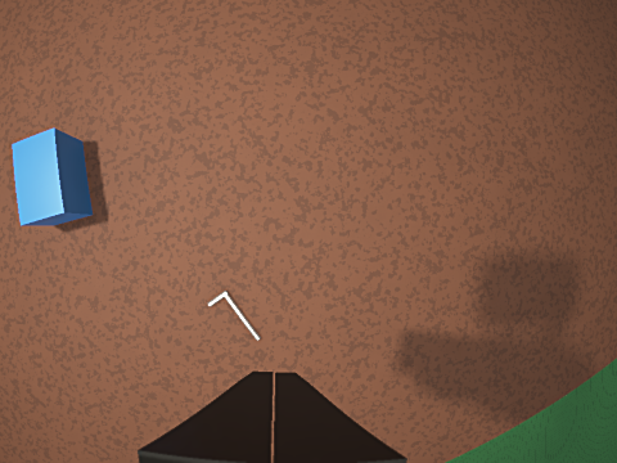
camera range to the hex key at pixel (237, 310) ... 29.7 centimeters
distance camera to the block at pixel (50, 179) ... 23.5 centimeters
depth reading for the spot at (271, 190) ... 30.3 centimeters
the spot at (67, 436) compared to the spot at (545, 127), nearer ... the spot at (67, 436)
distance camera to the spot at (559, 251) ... 33.5 centimeters
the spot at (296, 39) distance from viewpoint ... 30.4 centimeters
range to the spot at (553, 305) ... 33.4 centimeters
